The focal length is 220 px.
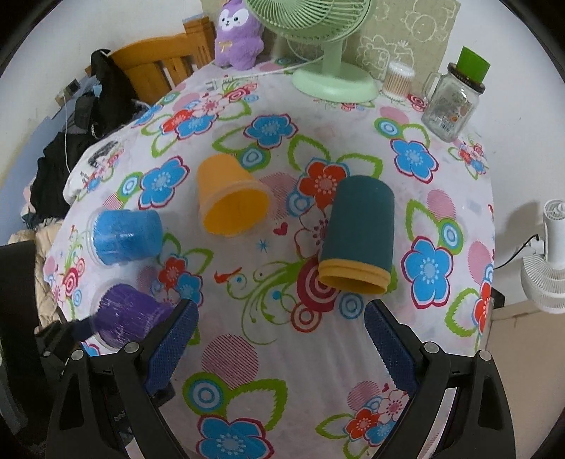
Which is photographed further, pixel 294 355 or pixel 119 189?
pixel 119 189

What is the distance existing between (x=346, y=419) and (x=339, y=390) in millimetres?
39

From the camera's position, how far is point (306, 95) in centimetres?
32.8

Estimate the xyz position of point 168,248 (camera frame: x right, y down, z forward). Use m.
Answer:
(-0.136, 0.008, 0.237)

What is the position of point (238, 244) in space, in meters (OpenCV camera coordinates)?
(-0.046, 0.003, 0.234)

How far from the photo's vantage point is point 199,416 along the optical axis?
166 mm

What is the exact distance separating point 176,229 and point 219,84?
0.342 m

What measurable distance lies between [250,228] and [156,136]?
0.897 ft

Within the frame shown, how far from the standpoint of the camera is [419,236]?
0.734 ft

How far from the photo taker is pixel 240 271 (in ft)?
0.731

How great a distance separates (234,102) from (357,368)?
0.441 metres

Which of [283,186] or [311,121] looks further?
[311,121]

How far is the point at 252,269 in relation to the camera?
0.223 m

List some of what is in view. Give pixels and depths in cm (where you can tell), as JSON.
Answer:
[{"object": "purple plush toy", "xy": [240, 35]}, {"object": "small jar", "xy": [397, 79], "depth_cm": 28.2}, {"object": "dark teal cup", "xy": [360, 232], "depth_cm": 17.4}, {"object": "green lid", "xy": [473, 65]}, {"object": "white fan", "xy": [547, 268]}, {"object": "blue cup", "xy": [123, 236], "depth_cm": 18.7}]

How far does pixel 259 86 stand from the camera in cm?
34.8

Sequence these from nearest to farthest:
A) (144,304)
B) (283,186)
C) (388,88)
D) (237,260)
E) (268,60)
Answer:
(144,304) < (237,260) < (283,186) < (388,88) < (268,60)

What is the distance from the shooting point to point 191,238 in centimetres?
24.0

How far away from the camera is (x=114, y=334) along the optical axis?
5.20 inches
